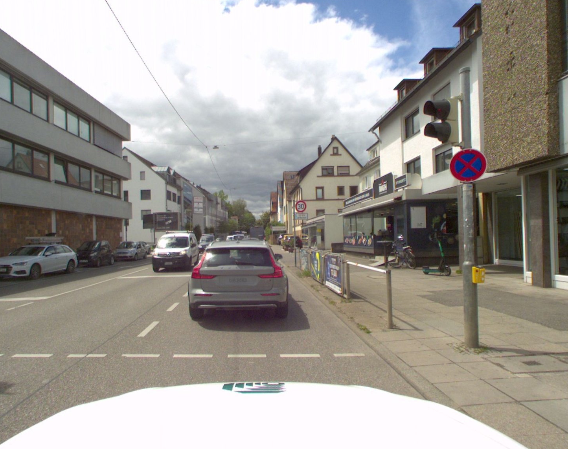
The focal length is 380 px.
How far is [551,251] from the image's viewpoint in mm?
9533

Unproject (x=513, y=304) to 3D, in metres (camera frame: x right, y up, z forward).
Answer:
(4.21, -1.48, 7.52)

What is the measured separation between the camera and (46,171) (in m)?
22.6

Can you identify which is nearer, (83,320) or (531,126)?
(83,320)

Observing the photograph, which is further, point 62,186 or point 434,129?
point 62,186

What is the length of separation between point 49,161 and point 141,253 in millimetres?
8998

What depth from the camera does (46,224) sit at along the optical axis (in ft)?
73.1

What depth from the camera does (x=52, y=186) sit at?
22.1 m

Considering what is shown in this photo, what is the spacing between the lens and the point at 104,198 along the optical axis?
28.8m

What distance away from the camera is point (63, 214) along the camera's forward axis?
24.0 m

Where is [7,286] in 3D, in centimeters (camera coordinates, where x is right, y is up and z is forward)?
(-1022, -223, 1300)

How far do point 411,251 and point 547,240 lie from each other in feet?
18.7

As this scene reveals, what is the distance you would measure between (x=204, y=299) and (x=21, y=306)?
538 cm

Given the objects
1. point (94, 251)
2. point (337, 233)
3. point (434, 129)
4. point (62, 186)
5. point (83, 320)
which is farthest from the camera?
point (337, 233)

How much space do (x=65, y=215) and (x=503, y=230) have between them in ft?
81.3

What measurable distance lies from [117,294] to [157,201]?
52.7m

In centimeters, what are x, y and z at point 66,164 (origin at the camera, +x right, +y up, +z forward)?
(-1569, 425, 2598)

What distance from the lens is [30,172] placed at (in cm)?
2101

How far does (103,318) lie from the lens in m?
6.94

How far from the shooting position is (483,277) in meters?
11.6

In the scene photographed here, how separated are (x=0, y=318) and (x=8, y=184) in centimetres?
1477

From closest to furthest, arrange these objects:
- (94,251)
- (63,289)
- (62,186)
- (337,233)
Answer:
(63,289) → (94,251) → (62,186) → (337,233)

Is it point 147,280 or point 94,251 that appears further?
point 94,251
